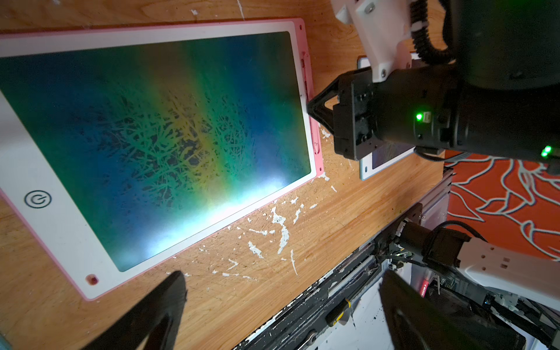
### Tell me the end-effector-frame translation to the pink tablet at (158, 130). Roughly is fine.
Travel 11 centimetres left, 4 centimetres up and 11 centimetres forward.

